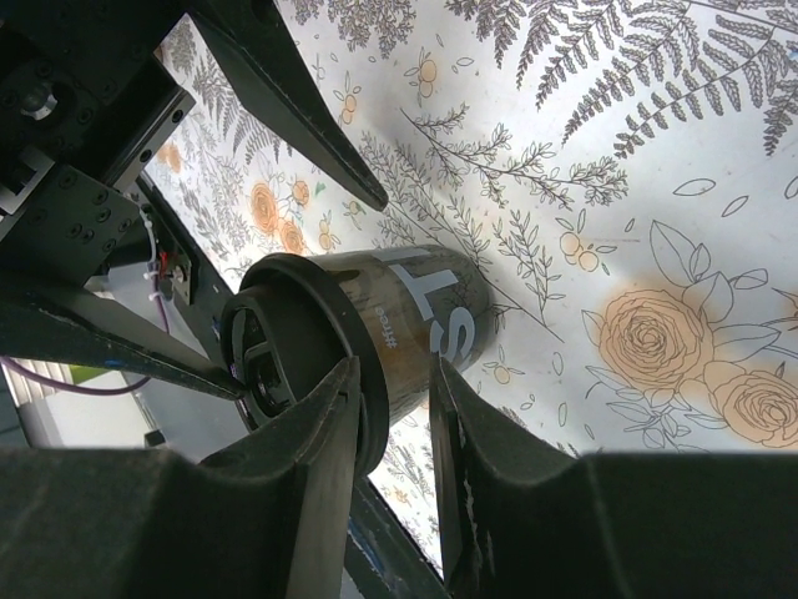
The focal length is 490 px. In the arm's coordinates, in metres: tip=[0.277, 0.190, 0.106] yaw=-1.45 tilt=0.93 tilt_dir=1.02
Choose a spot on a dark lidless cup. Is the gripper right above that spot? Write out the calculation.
Dark lidless cup: pixel (394, 306)
Spot straight below the gripper: (556, 297)
Gap right in the picture ~ -0.024 m
Gap up in the picture ~ 0.008 m
Picture right, in the arm's axes = (cos(yaw), sin(yaw)) = (cos(-1.45), sin(-1.45)) = (0.121, -0.993)
Picture up, in the arm's axes = (-sin(yaw), cos(yaw)) = (0.993, 0.121)
Move = gap right * picture right + gap up * picture up = -0.024 * (0.121, -0.993) + 0.008 * (0.993, 0.121) = (0.005, 0.025) m
New position = tip + move = (0.277, 0.190) + (0.005, 0.025) = (0.282, 0.215) m
Length of the move = sqrt(0.005**2 + 0.025**2) = 0.025 m
Lined up (within 0.02 m)? 0.025 >= 0.02, so no
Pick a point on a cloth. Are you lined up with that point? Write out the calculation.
Cloth: pixel (596, 149)
Spot straight below the gripper: (556, 297)
Gap right in the picture ~ 0.011 m
Gap up in the picture ~ 0.062 m
Picture right, in the arm's axes = (cos(yaw), sin(yaw)) = (cos(-1.45), sin(-1.45)) = (0.121, -0.993)
Picture up, in the arm's axes = (-sin(yaw), cos(yaw)) = (0.993, 0.121)
Move = gap right * picture right + gap up * picture up = 0.011 * (0.121, -0.993) + 0.062 * (0.993, 0.121) = (0.063, -0.003) m
New position = tip + move = (0.277, 0.190) + (0.063, -0.003) = (0.340, 0.187) m
Length of the move = sqrt(0.063**2 + (-0.003)**2) = 0.063 m
Lined up (within 0.02 m)? 0.063 >= 0.02, so no
